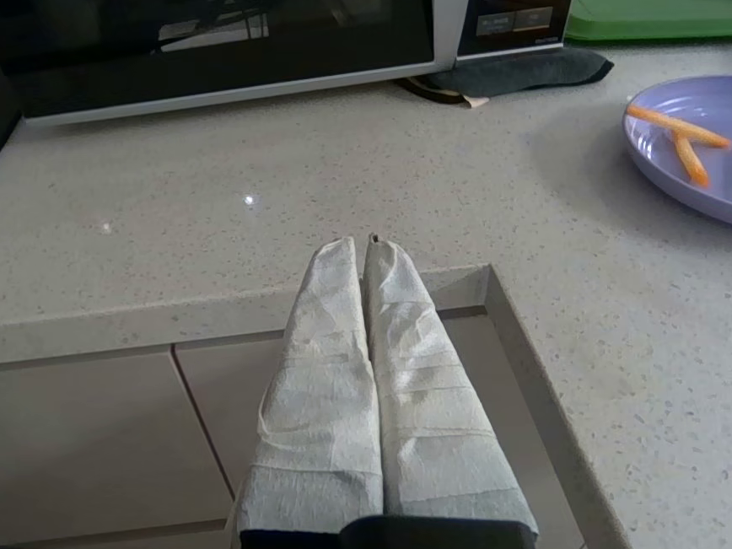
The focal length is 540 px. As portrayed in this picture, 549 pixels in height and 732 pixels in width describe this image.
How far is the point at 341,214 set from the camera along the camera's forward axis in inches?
14.86

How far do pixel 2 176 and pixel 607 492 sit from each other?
0.492 m

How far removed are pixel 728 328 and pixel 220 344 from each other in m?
0.287

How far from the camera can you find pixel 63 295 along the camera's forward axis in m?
0.335

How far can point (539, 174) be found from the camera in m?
0.396

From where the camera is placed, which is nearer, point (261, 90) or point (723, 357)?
point (723, 357)

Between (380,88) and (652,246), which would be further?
(380,88)

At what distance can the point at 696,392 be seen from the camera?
277 millimetres

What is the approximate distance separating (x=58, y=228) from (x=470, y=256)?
29.7 centimetres

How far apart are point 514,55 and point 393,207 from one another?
23.3cm

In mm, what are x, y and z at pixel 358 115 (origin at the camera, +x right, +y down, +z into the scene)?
(-7, -135, 467)

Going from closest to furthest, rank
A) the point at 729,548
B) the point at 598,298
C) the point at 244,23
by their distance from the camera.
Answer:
1. the point at 729,548
2. the point at 598,298
3. the point at 244,23

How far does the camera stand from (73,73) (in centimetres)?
43.3

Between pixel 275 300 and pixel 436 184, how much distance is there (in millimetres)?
147

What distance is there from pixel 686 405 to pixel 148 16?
1.469 feet

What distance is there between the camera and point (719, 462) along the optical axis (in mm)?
252

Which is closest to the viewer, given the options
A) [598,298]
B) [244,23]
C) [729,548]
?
[729,548]

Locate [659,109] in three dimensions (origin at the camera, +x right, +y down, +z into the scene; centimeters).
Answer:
(22.1, -12.5, 43.9)

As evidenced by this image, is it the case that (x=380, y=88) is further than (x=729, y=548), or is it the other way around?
(x=380, y=88)

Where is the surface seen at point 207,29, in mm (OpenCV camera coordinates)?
(-131, -202, 438)

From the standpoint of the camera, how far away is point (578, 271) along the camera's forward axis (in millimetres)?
331

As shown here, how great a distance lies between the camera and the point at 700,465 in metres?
0.252

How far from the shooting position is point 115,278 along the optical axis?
344 mm
